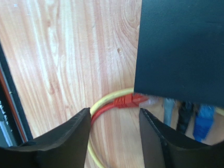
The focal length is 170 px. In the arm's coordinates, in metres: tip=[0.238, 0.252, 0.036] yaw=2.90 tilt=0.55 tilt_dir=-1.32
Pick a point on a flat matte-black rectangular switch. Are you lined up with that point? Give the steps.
Flat matte-black rectangular switch: pixel (208, 50)
Spot straight below the gripper: (118, 104)
Gap right in the image ≈ 0.065 m
Gap up in the image ≈ 0.057 m
Image right, in the arm's axes = (cos(yaw), sin(yaw)) = (cos(2.90), sin(2.90)) = (-0.971, 0.239)
Image up, in the arm's axes = (-sin(yaw), cos(yaw)) = (-0.239, -0.971)
Move = gap right × image right + gap up × image up = 0.065 × (-0.971, 0.239) + 0.057 × (-0.239, -0.971) = (-0.077, -0.040) m
Goal = tip + move = (0.238, 0.252) + (-0.077, -0.040) = (0.161, 0.212) m
Length of the move = √((-0.077)² + (-0.040)²) = 0.087 m
Lined up (within 0.02 m)? 0.087 ≥ 0.02, so no
